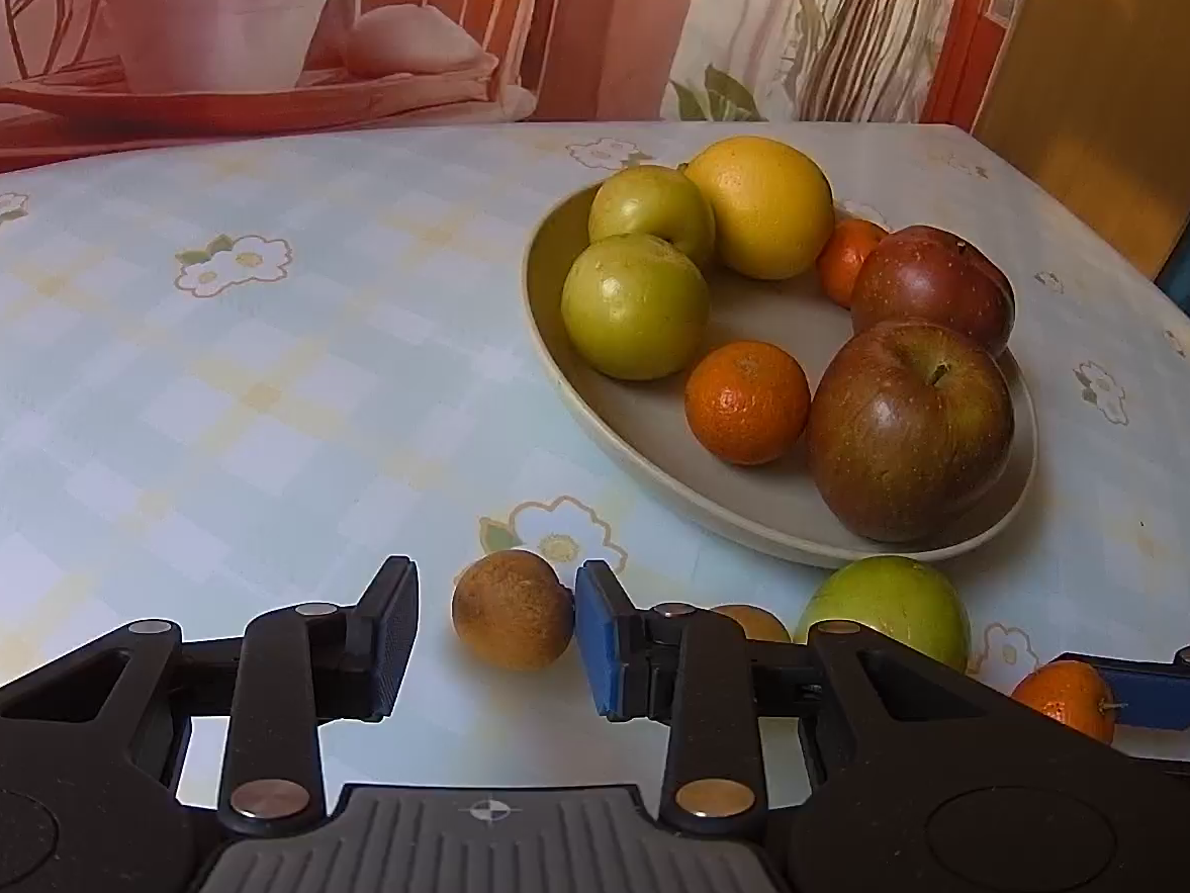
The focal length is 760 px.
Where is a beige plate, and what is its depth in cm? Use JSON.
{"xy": [557, 360], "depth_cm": 21.5}
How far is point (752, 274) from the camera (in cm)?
27.9
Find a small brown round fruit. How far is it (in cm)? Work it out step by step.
Pixel: (513, 611)
Edge pixels: (512, 548), (512, 671)
Size in pixels = 671 − 548 = 123 px
Physical size ≈ 2.6 cm
Distance = focal length × physical size / size in pixels = 760 × 2.6 / 123 = 16.1 cm
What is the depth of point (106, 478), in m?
0.194
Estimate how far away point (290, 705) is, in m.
0.077
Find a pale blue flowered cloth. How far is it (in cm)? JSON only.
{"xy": [103, 370], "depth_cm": 22.3}
